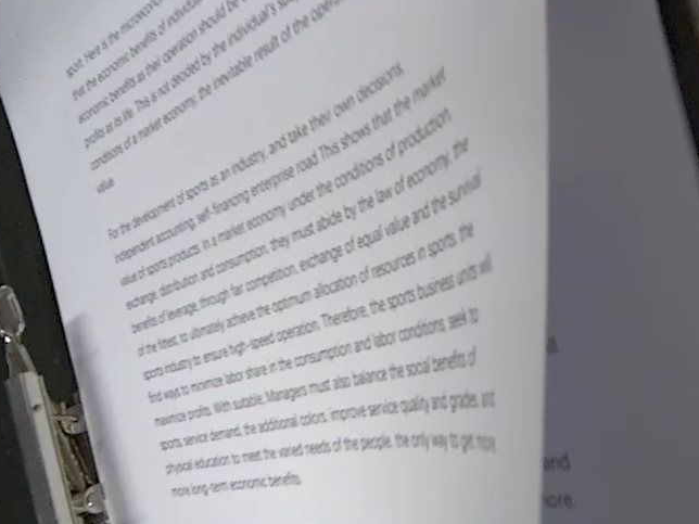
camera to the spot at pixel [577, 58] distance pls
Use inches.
About 4.4 in from the camera.
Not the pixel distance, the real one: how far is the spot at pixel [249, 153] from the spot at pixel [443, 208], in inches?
Estimated: 2.3 in.
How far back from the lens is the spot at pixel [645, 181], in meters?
Around 0.105 m.
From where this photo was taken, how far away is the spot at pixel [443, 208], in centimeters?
Around 13.6 cm.
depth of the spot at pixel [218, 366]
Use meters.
Estimated at 0.199 m.
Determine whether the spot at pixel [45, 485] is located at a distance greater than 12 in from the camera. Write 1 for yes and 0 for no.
0
